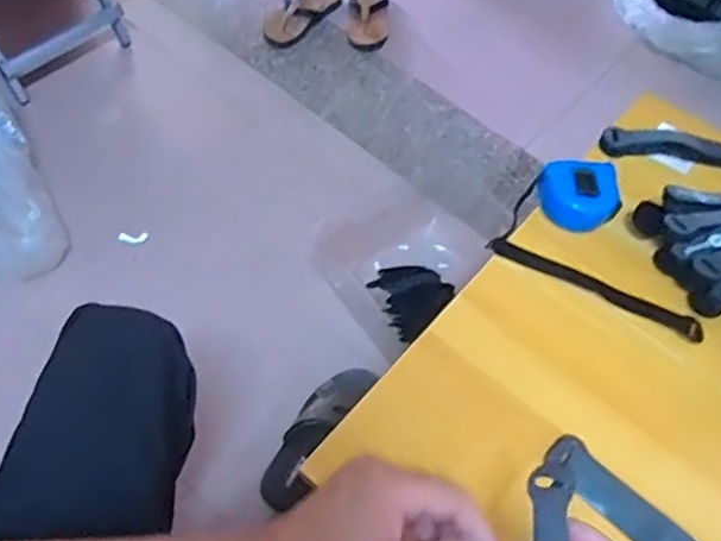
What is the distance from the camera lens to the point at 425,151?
1385 millimetres

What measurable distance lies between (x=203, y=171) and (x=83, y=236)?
257mm

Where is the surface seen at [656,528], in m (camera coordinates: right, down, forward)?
(0.217, 0.190, 0.498)

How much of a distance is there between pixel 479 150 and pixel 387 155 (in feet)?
0.640

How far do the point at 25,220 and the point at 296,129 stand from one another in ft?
1.682

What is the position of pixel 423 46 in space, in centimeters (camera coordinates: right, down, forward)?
(14.1, -50.8, 157.2)

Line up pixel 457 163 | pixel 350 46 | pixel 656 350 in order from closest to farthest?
pixel 656 350
pixel 457 163
pixel 350 46

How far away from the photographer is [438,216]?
129.1 centimetres

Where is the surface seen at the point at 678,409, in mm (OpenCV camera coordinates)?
(272, 120, 588)

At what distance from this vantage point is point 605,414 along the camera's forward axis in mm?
597

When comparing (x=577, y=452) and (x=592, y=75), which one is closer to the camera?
(x=577, y=452)

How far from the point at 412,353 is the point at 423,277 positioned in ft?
1.376

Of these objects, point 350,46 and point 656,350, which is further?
point 350,46

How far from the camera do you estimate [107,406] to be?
1.835 ft

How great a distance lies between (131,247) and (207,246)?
0.134m

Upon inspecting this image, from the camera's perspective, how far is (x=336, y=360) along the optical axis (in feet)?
3.595

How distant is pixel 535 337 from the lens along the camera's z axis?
0.616m

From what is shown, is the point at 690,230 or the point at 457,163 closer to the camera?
the point at 690,230

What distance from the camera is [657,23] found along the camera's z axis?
1.570 metres

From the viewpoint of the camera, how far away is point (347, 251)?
3.997ft

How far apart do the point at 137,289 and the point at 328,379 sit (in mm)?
368

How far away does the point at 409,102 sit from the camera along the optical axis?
1456 mm

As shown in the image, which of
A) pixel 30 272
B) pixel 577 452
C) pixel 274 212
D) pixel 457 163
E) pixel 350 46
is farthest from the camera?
pixel 350 46
